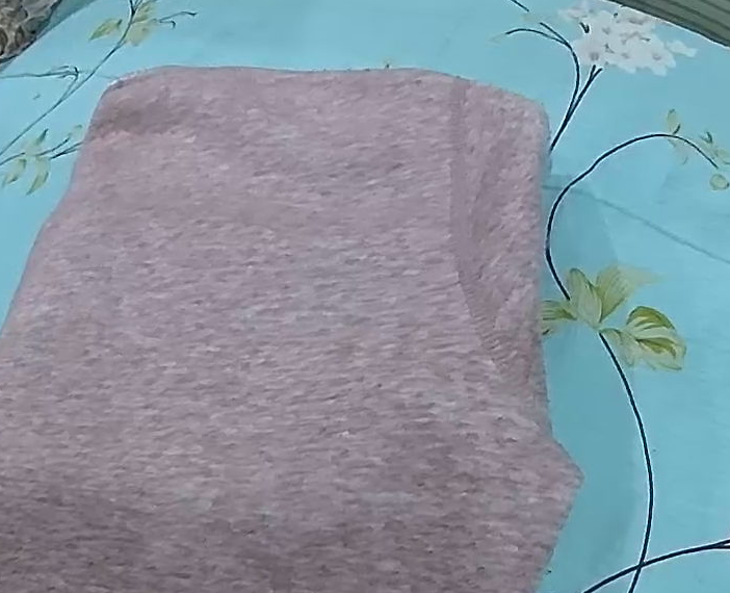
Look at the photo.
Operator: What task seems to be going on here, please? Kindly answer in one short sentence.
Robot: A garment seems to be being folded on a bed or similar covered surface.
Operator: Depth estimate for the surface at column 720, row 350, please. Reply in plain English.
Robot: 23.5 cm or so.
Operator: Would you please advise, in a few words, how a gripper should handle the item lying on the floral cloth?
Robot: Pinch an edge gently and lift slowly.
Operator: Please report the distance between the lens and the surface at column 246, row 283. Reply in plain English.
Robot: It's 22.8 cm away.
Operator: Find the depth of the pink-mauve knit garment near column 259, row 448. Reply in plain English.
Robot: 18.5 cm, roughly.
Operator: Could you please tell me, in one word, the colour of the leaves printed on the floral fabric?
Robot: Green
